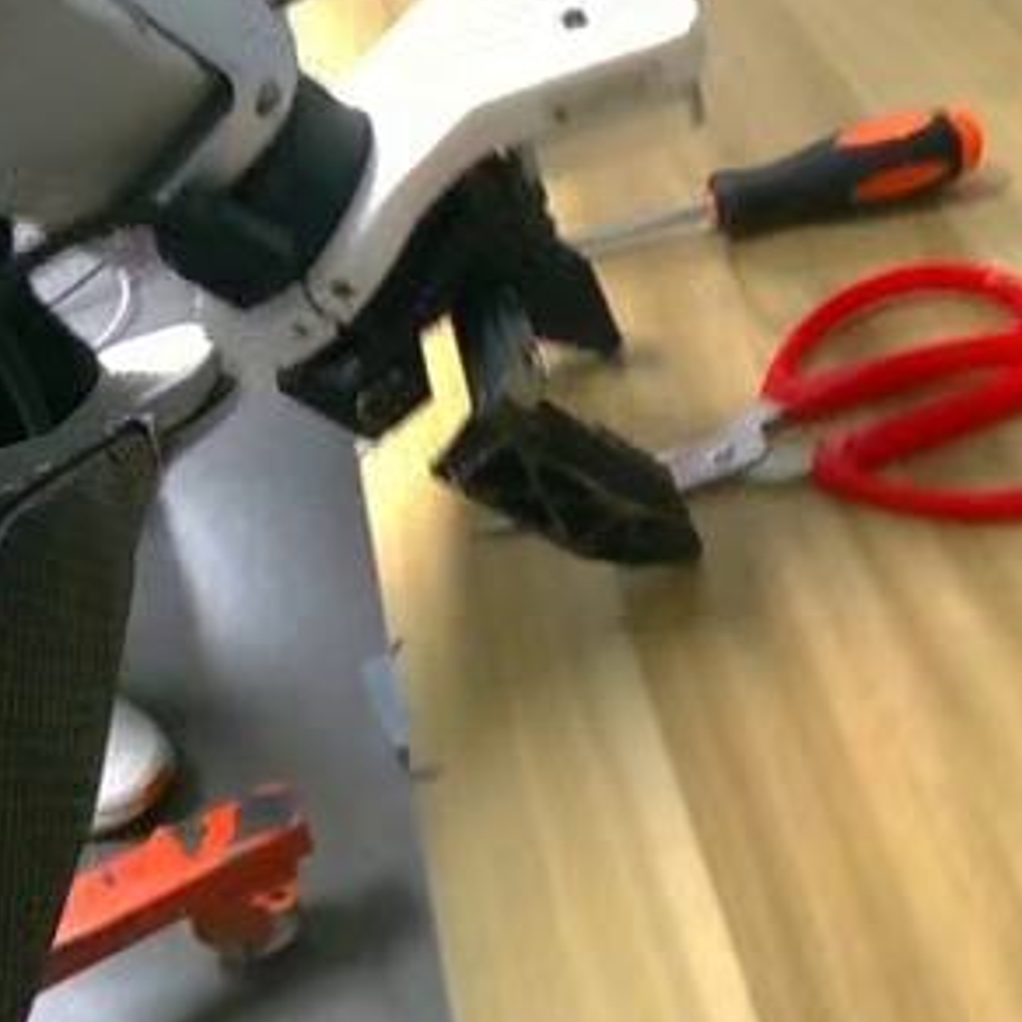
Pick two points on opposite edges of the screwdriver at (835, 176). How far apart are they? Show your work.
Physical size ~ 12.2 cm
Opposite edges: (608, 251), (980, 129)
Size in the image = sqrt((980 - 608)**2 + (251 - 129)**2) = 391 px
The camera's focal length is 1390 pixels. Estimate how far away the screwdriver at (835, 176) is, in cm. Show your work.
Depth = focal length * physical size / size in the image = 1390 * 12.2 / 391 = 43.4 cm
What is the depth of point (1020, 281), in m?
0.392
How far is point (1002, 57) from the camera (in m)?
0.484
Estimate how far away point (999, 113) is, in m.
0.461
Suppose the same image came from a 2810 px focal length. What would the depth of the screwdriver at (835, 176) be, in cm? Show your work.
Depth = focal length * physical size / size in the image = 2810 * 12.2 / 391 = 87.7 cm
